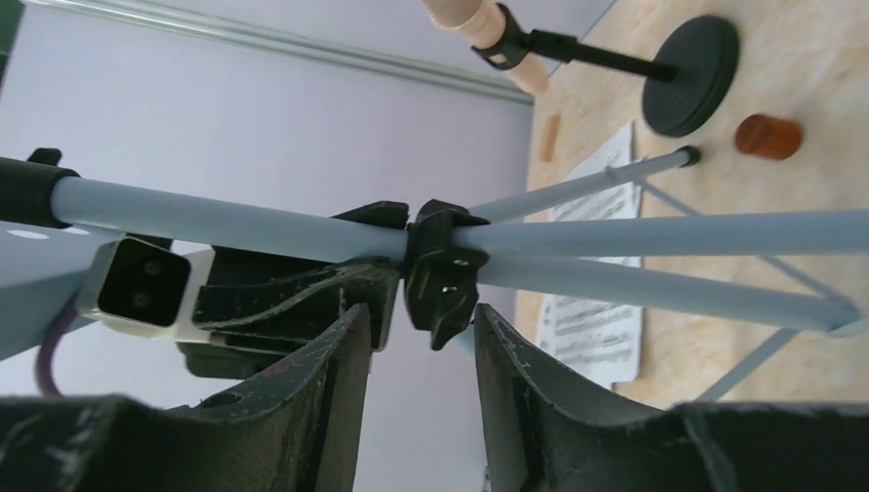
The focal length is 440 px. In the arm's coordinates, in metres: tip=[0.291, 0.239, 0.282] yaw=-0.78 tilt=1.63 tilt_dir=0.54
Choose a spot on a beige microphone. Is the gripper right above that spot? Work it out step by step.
Beige microphone: at (454, 19)
Spot straight below the gripper: right of the image
Gap right in the image: about 0.056 m (as if seen from straight overhead; perspective puts the point's pixel left of the landing spot)
Gap up in the image: about 0.256 m
Image right, in the arm's axes = (cos(yaw), sin(yaw)) = (cos(-0.78), sin(-0.78)) = (0.711, -0.703)
Image up, in the arm's axes = (-sin(yaw), cos(yaw)) = (0.703, 0.711)
Move = gap right * image right + gap up * image up = 0.056 * (0.711, -0.703) + 0.256 * (0.703, 0.711) = (0.220, 0.143) m
Goal = tip + move = (0.291, 0.239) + (0.220, 0.143) = (0.511, 0.382) m
Distance to move = sqrt(0.220^2 + 0.143^2) = 0.262 m
Lined up (within 0.02 m)? 0.262 >= 0.02, so no
